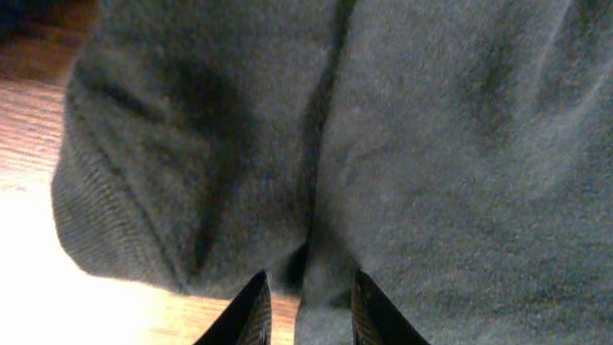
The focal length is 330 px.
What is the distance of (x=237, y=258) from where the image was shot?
101 mm

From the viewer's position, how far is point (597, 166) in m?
0.099

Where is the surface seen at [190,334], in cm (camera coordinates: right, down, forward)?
(-4.2, 5.8, 12.0)

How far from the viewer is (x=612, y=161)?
9.8 centimetres

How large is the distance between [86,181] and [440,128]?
3.96 inches

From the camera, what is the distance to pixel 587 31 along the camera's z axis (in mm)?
87

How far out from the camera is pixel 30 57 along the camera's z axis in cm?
9.1

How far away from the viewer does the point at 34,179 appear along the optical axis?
10.1 centimetres

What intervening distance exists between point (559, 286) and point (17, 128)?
0.586 ft

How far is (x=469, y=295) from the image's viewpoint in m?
0.110

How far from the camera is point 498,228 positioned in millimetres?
106

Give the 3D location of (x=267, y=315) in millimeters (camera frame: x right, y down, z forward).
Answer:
(-10, 39, 90)

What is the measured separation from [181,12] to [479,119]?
85mm

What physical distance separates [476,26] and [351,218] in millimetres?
64

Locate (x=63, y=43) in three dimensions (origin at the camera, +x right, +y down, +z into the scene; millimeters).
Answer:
(-66, -35, 91)

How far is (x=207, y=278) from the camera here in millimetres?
101

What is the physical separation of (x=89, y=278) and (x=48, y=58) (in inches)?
2.73

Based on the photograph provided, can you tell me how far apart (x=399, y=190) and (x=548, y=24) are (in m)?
0.059
